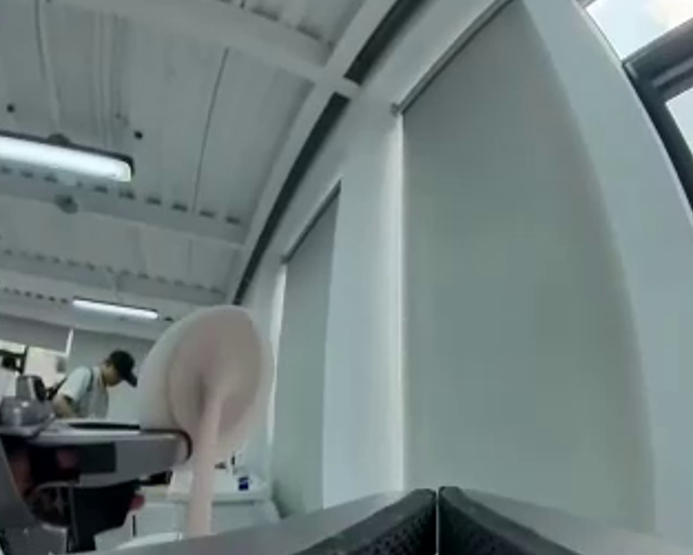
The actual distance between the point at (375, 295) and the point at (355, 365) is close to 26 centimetres.
The distance between the camera and the point at (510, 164) comes out to 83 centimetres.
The point at (510, 164) lies at a distance from the point at (350, 153) of about 87 centimetres.
Taking depth into account, the point at (306, 226) and the point at (295, 443) are 155 centimetres apart.
Along the depth axis, the point at (295, 443) lies beyond the point at (355, 365) by 100 centimetres.
